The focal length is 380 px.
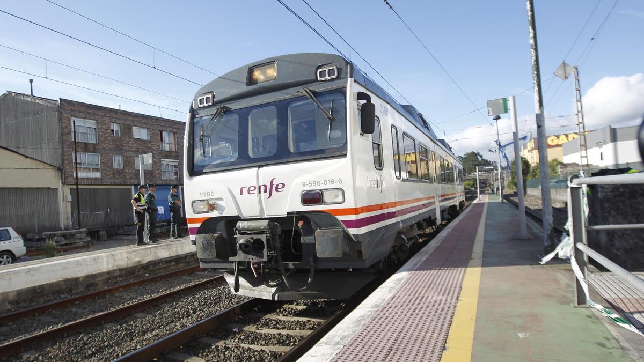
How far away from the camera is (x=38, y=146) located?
2839cm

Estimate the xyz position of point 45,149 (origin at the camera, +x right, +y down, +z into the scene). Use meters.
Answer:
(-20.12, -2.31, 27.88)

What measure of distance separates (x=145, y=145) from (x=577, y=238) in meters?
34.1

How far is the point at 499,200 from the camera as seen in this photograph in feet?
99.6

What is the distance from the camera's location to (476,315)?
348cm

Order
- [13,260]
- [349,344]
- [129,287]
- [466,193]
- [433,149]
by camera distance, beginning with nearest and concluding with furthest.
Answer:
1. [349,344]
2. [129,287]
3. [433,149]
4. [13,260]
5. [466,193]

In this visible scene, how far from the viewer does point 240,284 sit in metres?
5.28

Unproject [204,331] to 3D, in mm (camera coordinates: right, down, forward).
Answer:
(-1436, 1838, 4664)

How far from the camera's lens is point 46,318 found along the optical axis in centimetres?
588

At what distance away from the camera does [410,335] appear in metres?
3.02

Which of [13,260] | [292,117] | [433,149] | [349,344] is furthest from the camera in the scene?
[13,260]

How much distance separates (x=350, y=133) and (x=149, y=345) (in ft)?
10.5

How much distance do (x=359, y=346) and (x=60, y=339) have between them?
4.23 m

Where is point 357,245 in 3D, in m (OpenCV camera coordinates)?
(0.42, 0.75, 4.47)

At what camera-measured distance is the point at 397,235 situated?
6230mm

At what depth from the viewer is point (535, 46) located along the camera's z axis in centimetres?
695

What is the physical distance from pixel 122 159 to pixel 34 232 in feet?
27.9

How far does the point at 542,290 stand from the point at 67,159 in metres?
30.5

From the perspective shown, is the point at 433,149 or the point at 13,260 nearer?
the point at 433,149

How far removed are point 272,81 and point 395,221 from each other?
2647 mm

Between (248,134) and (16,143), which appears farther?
(16,143)

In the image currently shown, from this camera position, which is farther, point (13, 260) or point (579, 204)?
point (13, 260)

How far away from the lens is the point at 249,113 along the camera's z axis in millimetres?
5168
